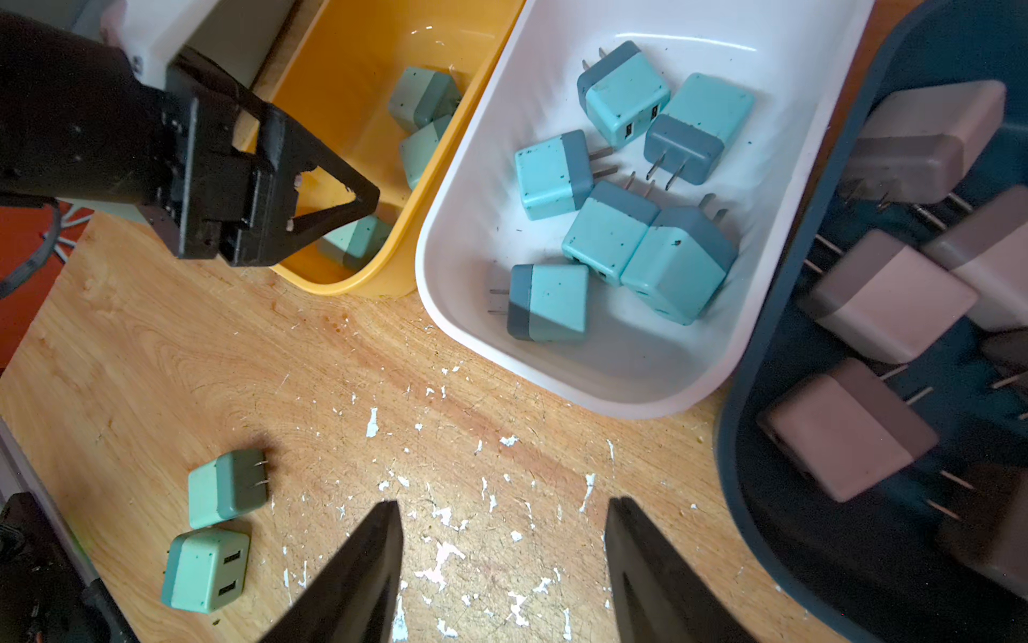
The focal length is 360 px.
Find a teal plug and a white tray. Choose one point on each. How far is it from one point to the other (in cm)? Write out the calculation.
Teal plug: at (230, 480), depth ≈ 25.3 cm
White tray: at (648, 365), depth ≈ 20.9 cm
Offset in the image plane ≈ 28.7 cm
Depth offset = 25.3 - 20.9 = 4.4 cm
Distance = √(offset in the image plane² + depth offset²) = √(28.7² + 4.4²) = 29.0 cm
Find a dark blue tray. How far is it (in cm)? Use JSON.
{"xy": [854, 559], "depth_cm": 16.4}
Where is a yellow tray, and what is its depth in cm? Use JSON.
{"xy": [365, 41], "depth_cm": 30.9}
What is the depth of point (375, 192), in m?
0.23
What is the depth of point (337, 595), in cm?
6.6
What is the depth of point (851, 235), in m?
0.19
